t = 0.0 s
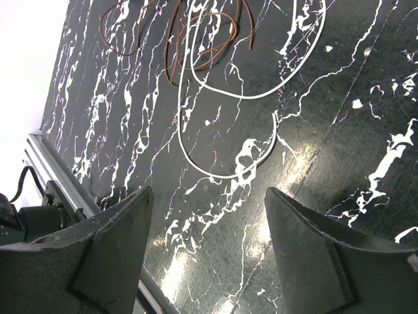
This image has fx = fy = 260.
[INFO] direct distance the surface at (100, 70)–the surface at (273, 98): 32.1 cm
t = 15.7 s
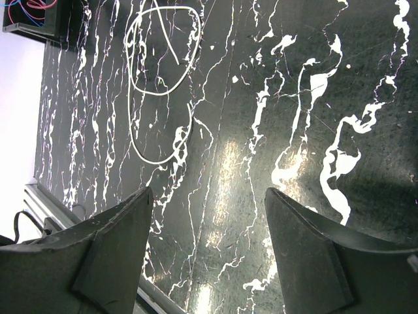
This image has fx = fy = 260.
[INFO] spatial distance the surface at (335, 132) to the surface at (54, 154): 57.7 cm
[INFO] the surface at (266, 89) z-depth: 22.2 cm
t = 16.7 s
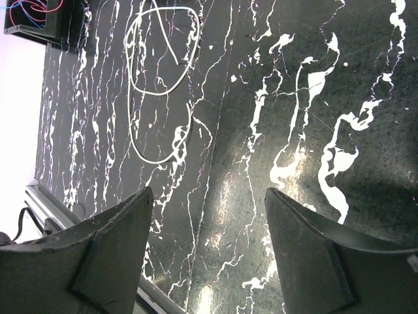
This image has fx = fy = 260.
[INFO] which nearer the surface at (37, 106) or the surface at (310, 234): The surface at (310, 234)
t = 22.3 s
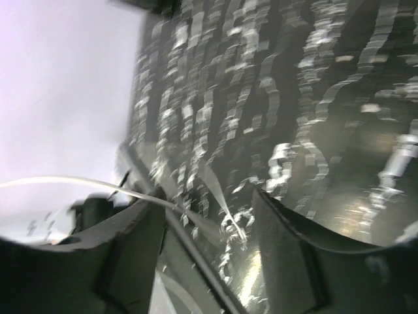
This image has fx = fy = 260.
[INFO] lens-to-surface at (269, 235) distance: 10.9 cm
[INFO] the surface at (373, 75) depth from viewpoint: 19.0 cm
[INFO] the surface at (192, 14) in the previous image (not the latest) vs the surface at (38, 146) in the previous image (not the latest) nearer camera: The surface at (192, 14) in the previous image (not the latest)
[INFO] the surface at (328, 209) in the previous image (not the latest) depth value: 18.6 cm
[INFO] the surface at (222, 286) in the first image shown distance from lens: 24.0 cm
